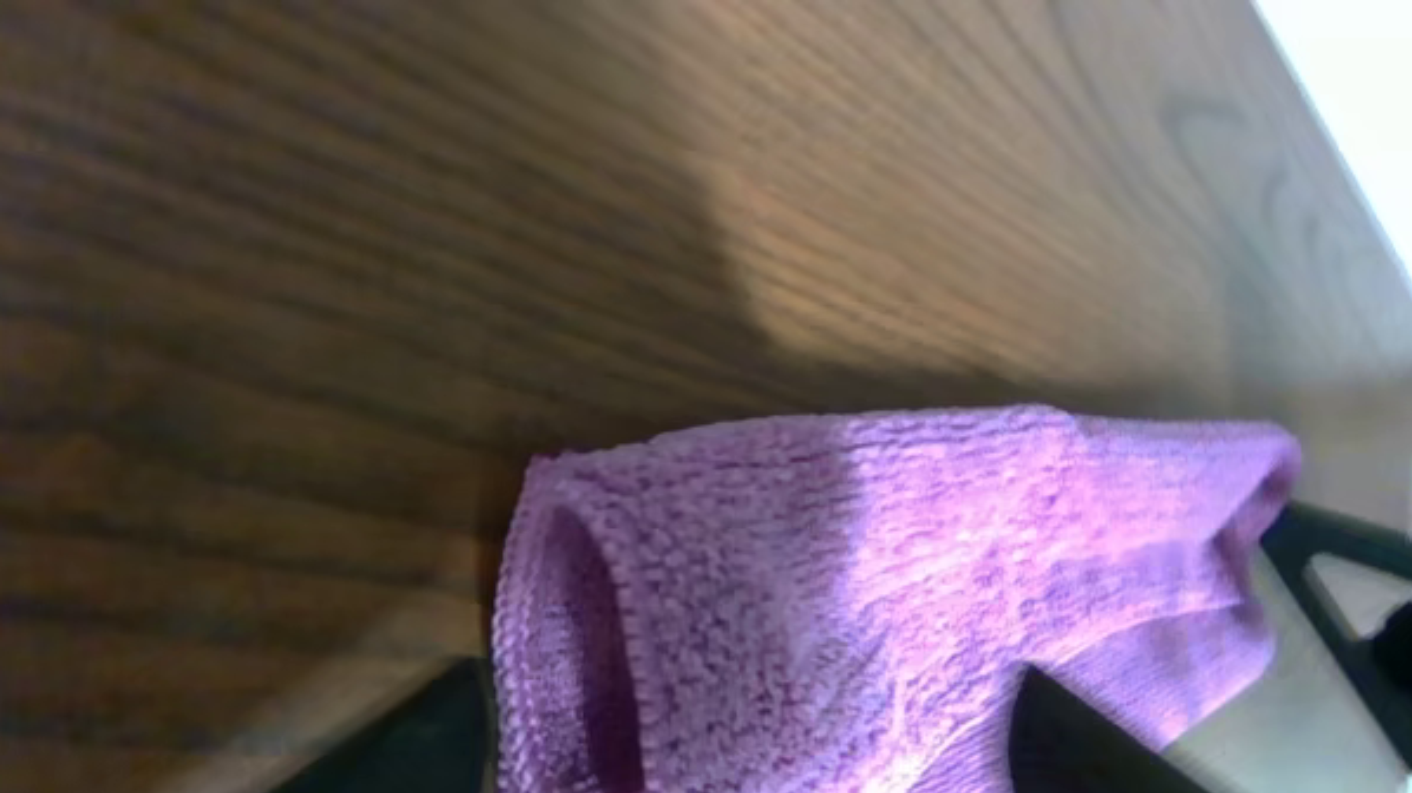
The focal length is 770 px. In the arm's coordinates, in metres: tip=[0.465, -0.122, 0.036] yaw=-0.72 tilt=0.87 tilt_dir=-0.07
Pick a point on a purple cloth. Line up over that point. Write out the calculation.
Purple cloth: at (794, 581)
Going straight down, the gripper lands at: (707, 689)
Offset right in the image ≈ 0.021 m
Offset up in the image ≈ 0.011 m
Image right, in the arm's axes = (cos(yaw), sin(yaw)) = (cos(-0.72), sin(-0.72)) = (0.752, -0.659)
Image up, in the arm's axes = (-sin(yaw), cos(yaw)) = (0.659, 0.752)
Move = offset right × image right + offset up × image up = 0.021 × (0.752, -0.659) + 0.011 × (0.659, 0.752) = (0.023, -0.006) m
Target = tip + move = (0.465, -0.122) + (0.023, -0.006) = (0.488, -0.128) m
Length of the move = √(0.023² + (-0.006)²) = 0.024 m
Lined up to begin with (within 0.02 m)? 0.024 ≥ 0.02, so no
